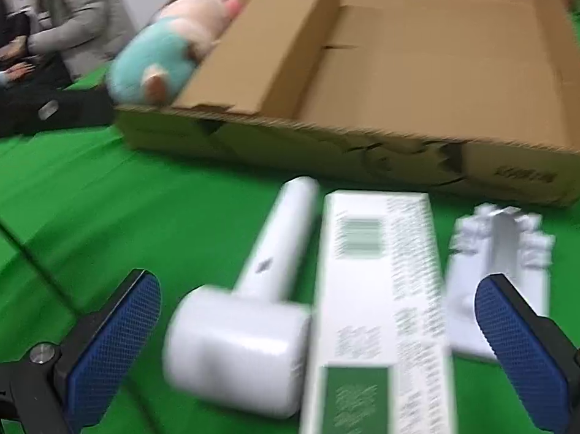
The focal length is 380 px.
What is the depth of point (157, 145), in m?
0.354
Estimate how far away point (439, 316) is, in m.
0.167
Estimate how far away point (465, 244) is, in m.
0.232
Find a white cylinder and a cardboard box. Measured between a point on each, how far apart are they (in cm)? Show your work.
White cylinder: pixel (267, 278), depth: about 19.4 cm
Cardboard box: pixel (393, 63), depth: about 38.8 cm
Gap across the image: about 20.0 cm
Depth gap = 38.8 - 19.4 = 19.4 cm
Total distance = sqrt(gap across the image^2 + depth gap^2) = sqrt(20.0^2 + 19.4^2) = 27.9 cm
